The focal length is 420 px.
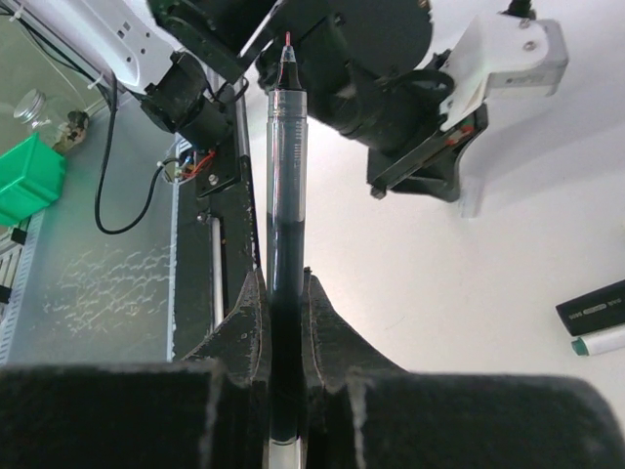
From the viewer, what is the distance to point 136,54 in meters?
0.45

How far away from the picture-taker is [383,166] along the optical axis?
0.33 m

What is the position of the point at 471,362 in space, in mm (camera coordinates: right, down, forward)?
(122, 98, 330)

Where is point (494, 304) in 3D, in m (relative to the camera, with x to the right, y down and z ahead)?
(0.145, 0.056, 0.342)

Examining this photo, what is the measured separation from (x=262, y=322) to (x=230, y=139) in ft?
1.73

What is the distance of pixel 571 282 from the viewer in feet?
1.06

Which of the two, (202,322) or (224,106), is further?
(224,106)

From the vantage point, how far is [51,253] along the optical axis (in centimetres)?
70.2

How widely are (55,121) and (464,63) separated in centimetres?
83.0

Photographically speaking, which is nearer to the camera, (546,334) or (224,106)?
(546,334)

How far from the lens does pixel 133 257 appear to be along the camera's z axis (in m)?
0.58

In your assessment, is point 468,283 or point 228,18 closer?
point 228,18

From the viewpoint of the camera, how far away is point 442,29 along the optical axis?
1.658 feet

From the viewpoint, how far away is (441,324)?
353 millimetres

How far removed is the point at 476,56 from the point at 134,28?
0.36 m

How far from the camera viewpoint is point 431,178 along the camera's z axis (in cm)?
36.2

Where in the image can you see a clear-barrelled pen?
[284, 176]

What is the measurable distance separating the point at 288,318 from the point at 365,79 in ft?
0.54
